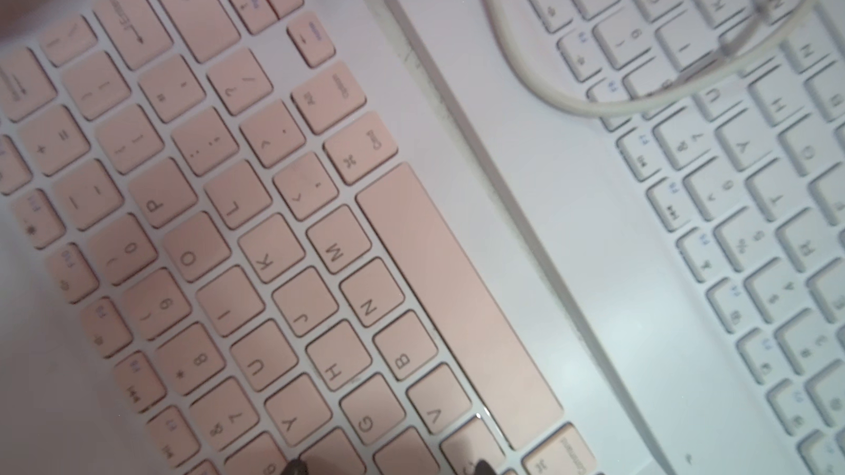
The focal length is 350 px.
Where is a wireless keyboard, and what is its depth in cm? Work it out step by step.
Location: (261, 244)
Endpoints: (150, 439), (462, 250)
Size in pixels = sqrt((462 - 150)^2 + (439 - 250)^2) = 365 px
Physical size ≈ 9.6 cm
Distance = focal length * physical size / size in pixels = 350 * 9.6 / 365 = 9.2 cm
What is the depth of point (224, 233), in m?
0.10
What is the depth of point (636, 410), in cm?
10.0
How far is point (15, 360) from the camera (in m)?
0.09
